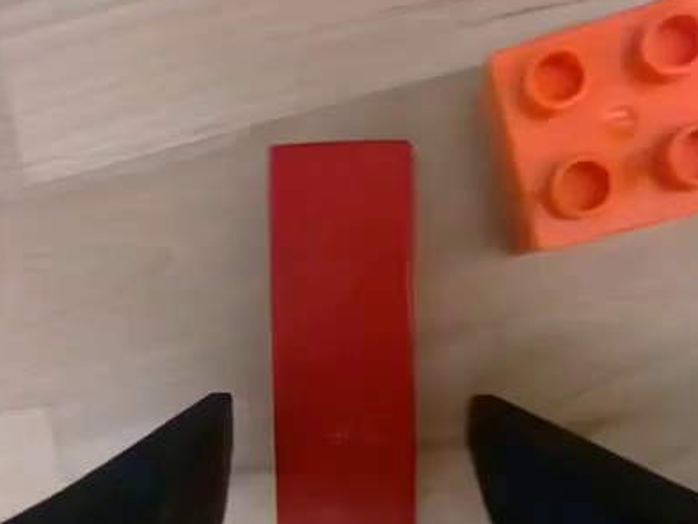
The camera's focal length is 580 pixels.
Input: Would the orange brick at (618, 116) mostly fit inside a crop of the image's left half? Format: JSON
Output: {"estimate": "no"}
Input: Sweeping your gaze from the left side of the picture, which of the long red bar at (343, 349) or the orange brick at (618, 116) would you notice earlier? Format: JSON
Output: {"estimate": "the long red bar"}
